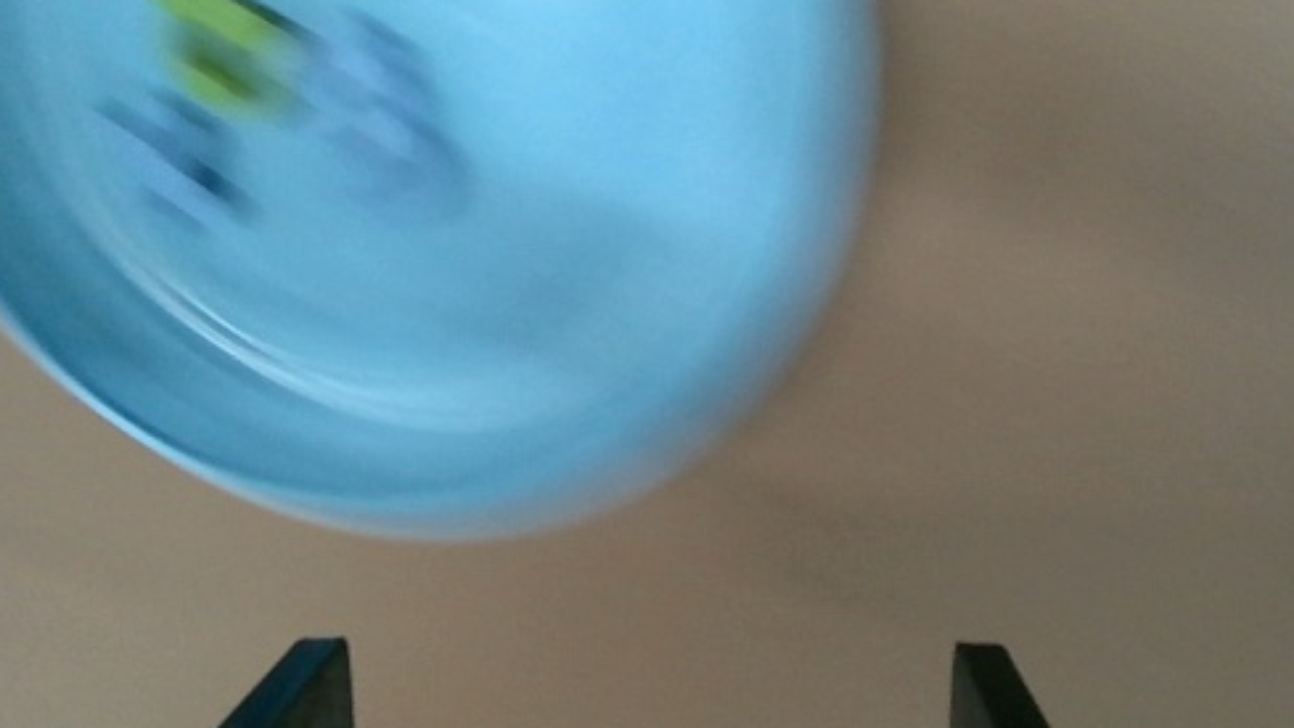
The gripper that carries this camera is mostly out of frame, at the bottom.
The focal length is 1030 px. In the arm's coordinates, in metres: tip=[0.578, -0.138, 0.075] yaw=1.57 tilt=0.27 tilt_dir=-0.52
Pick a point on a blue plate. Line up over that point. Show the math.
Blue plate: at (374, 62)
Spot straight below the gripper: (717, 470)
Offset right in the image ≈ -0.069 m
Offset up in the image ≈ 0.094 m
Image right, in the arm's axes = (cos(yaw), sin(yaw)) = (cos(1.57), sin(1.57)) = (0.001, 1.000)
Image up, in the arm's axes = (-sin(yaw), cos(yaw)) = (-1.000, 0.001)
Move = offset right · image right + offset up · image up = -0.069 · (0.001, 1.000) + 0.094 · (-1.000, 0.001) = (-0.094, -0.069) m
Target = tip + move = (0.578, -0.138) + (-0.094, -0.069) = (0.484, -0.207) m
Length of the move = √((-0.094)² + (-0.069)²) = 0.117 m
Lined up before moving (within 0.02 m)? 0.117 ≥ 0.02, so no
